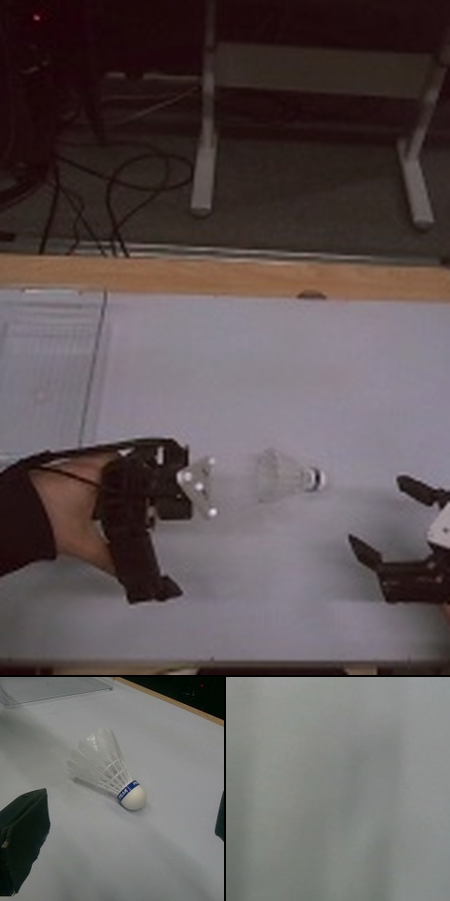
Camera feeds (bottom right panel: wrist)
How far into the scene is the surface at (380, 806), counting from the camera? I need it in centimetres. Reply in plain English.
The depth is 19 cm.
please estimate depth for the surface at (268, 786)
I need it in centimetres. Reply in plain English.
19 cm or so.
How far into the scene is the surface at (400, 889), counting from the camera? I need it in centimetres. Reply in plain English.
I'd estimate 19 cm.
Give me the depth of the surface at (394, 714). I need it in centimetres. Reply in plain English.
That's 20 cm.
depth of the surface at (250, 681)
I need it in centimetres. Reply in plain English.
Around 19 cm.
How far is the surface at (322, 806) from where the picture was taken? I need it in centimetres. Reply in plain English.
19 cm from the camera.
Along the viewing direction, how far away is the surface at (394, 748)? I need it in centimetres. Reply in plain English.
It's roughly 19 cm from the lens.
